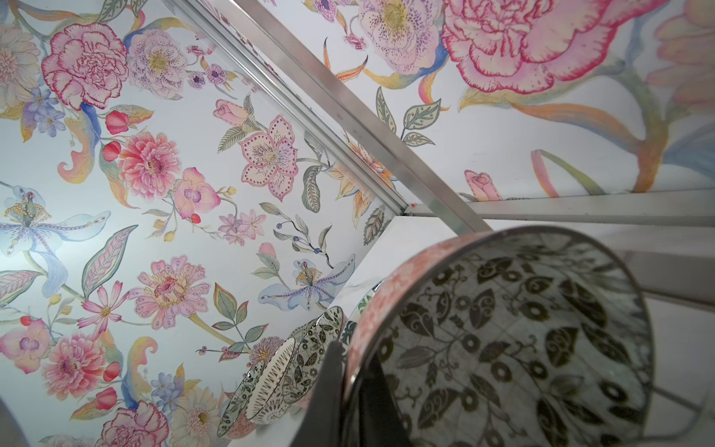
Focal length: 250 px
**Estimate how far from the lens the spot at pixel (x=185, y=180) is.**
21.3 inches

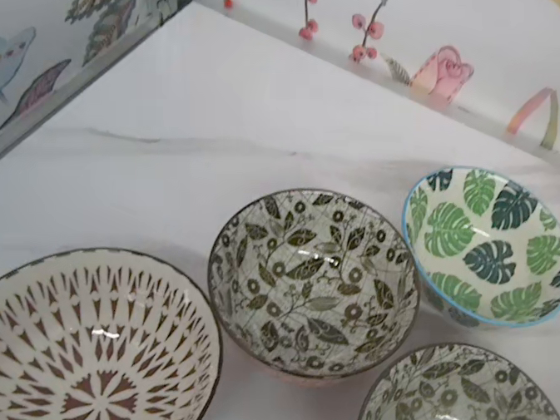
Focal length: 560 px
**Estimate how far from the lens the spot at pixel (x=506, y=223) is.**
15.3 inches

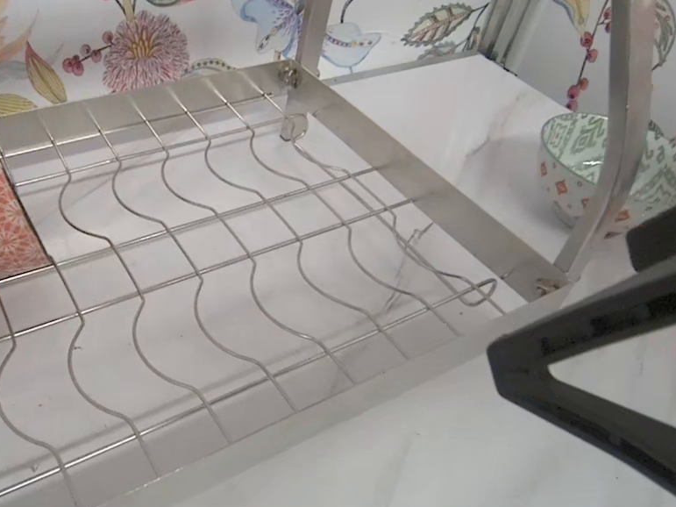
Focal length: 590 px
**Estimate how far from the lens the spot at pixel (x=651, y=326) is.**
4.7 inches

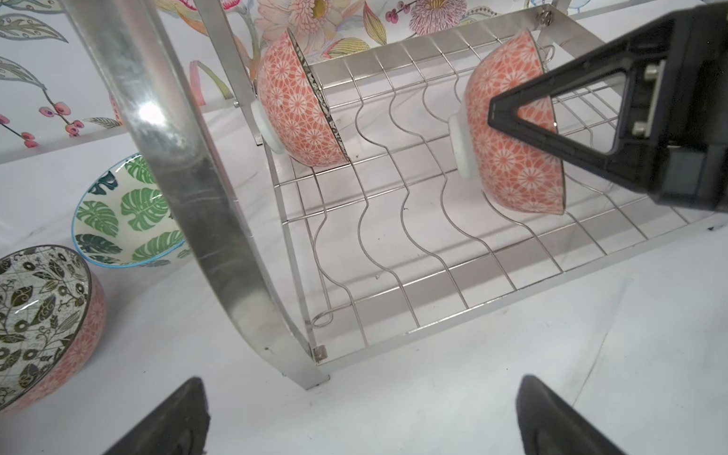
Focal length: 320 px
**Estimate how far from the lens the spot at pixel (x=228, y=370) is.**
10.0 inches

